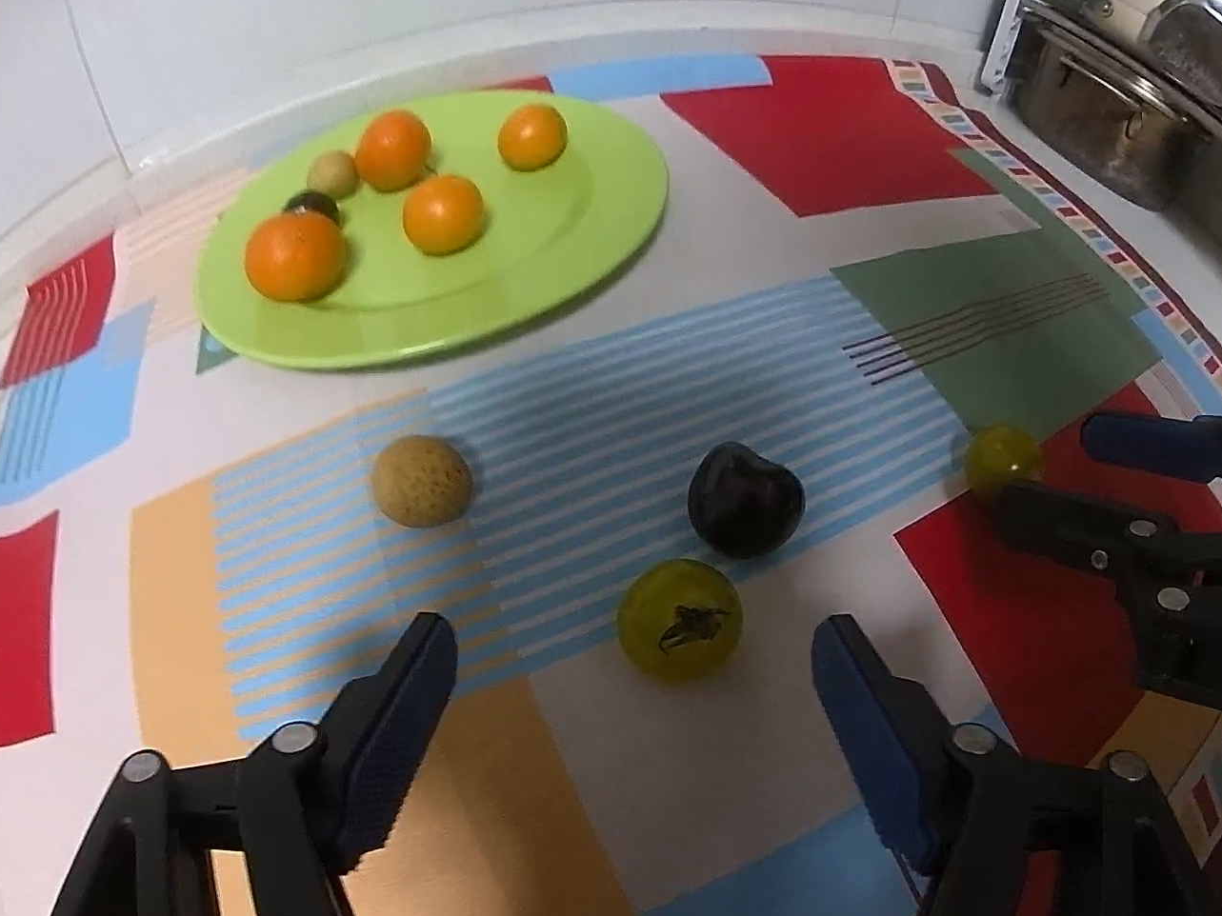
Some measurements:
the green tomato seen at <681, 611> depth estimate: 0.123 m
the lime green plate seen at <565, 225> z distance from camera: 0.223 m
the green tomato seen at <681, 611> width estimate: 0.028 m
